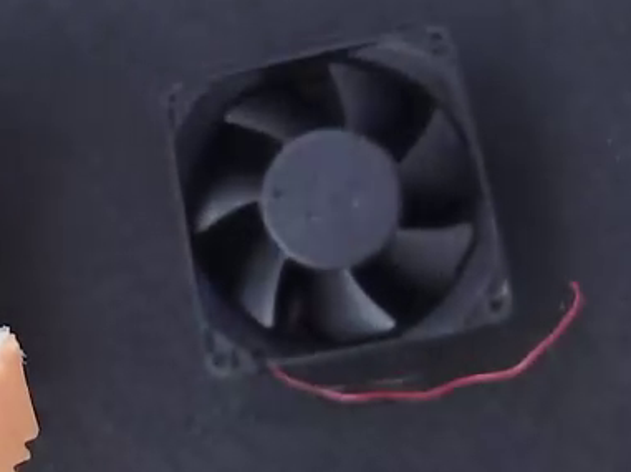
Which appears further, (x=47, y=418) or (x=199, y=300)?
(x=47, y=418)

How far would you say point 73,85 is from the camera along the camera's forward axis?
1.054 ft

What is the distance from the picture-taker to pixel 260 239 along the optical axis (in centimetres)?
27.3

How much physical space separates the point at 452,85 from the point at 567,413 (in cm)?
11.3

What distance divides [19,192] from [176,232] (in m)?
0.064

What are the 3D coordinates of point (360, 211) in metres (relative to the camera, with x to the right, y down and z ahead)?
(0.013, -0.007, 0.263)

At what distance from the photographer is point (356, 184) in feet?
0.869

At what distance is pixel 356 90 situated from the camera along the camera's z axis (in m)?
0.276

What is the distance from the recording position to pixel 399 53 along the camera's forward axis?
279 millimetres

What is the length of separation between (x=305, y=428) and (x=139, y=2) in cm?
16.4

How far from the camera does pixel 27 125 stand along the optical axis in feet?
1.054

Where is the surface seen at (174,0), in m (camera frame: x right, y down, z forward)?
(-0.052, -0.086, 0.321)

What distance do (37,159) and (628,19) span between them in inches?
8.61

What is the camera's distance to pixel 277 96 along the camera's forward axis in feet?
0.926

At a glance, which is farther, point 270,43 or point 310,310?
point 270,43

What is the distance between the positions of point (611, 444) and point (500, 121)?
0.379 feet

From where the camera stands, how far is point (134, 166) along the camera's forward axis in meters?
0.314

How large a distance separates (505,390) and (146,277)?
126 millimetres

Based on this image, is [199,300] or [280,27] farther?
[280,27]

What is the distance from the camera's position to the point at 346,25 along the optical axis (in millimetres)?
312

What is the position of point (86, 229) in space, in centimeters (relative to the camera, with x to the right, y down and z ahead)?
(-8.1, -0.2, 31.3)
